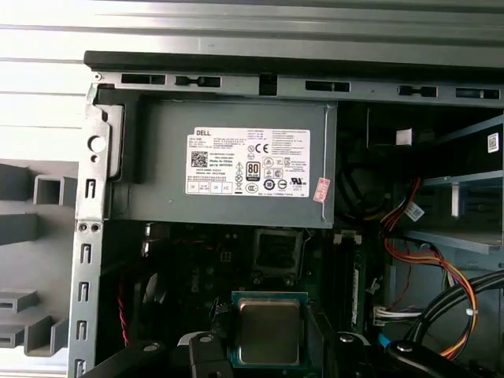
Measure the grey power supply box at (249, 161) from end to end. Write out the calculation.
True size ≈ 12.1 cm
Edges: (142, 157), (334, 165)
Size in the image = sqrt((334 - 142)^2 + (165 - 157)^2) = 192 px
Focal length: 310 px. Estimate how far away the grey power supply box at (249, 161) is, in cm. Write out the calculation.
Depth = focal length * true size / size in the image = 310 * 12.1 / 192 = 19.5 cm
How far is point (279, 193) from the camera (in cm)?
19.6
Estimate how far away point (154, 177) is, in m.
0.196
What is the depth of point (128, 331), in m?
0.187
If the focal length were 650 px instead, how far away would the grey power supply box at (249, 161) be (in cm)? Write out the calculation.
Depth = focal length * true size / size in the image = 650 * 12.1 / 192 = 41.0 cm
